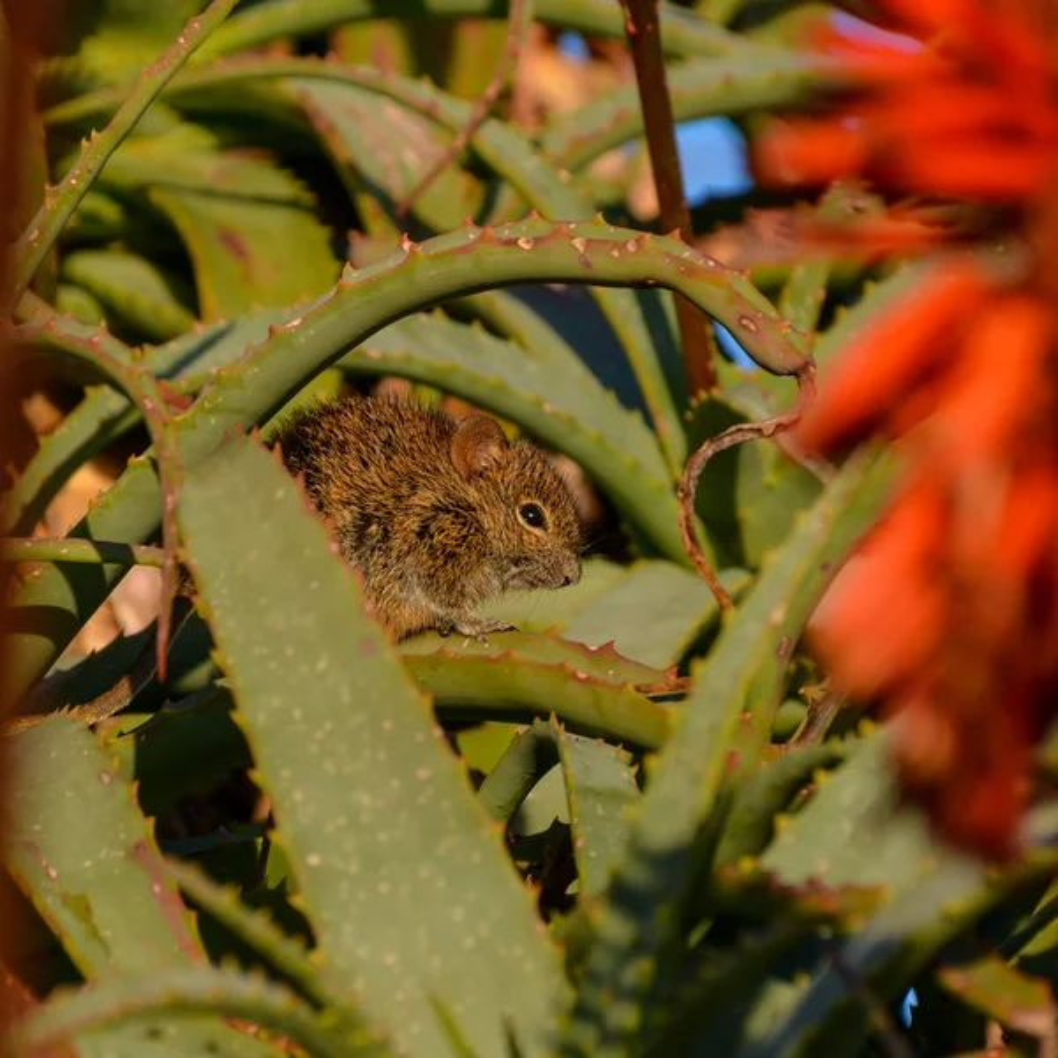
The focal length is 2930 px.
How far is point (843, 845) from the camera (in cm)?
50.5
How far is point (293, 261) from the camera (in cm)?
80.3
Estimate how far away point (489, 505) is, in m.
0.83
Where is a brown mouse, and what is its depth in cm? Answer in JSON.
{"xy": [434, 510], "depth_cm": 80.9}
